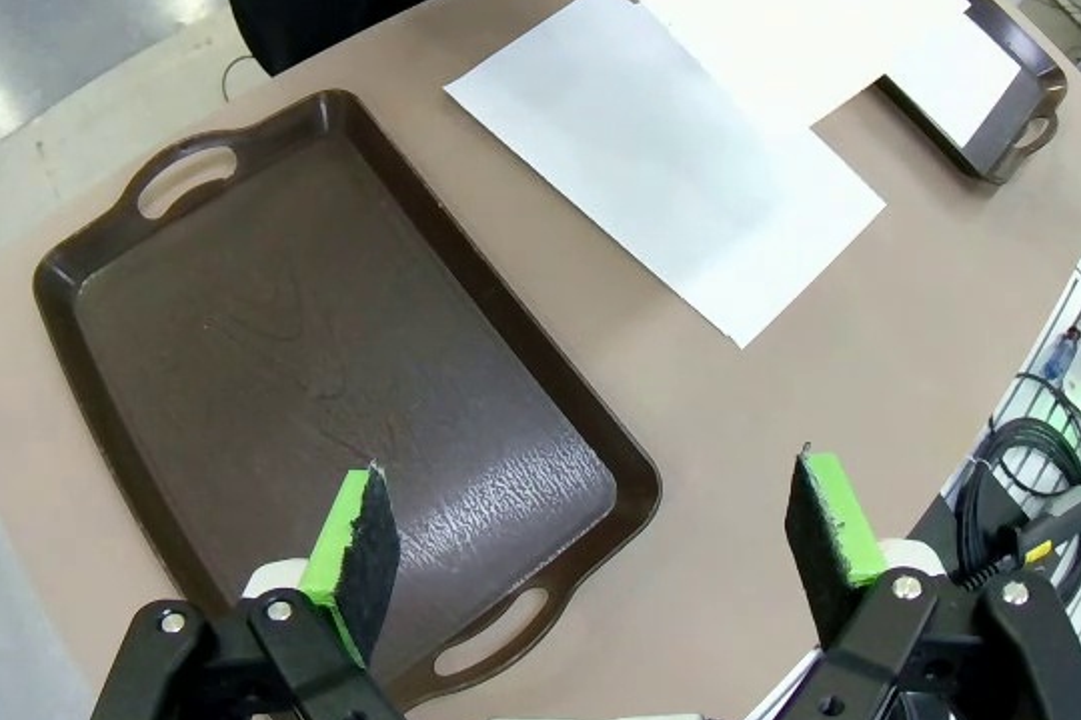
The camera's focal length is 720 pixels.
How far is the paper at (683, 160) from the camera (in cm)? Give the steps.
Physical size ≈ 31.9 cm
Endpoints: (535, 31), (815, 275)
Size in the image = √((815 − 535)² + (275 − 31)²) = 371 px
Depth = focal length × physical size / size in the image = 720 × 31.9 / 371 = 61.9 cm
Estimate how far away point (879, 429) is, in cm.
51.2
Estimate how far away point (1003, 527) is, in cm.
62.8
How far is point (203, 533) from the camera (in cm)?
39.3
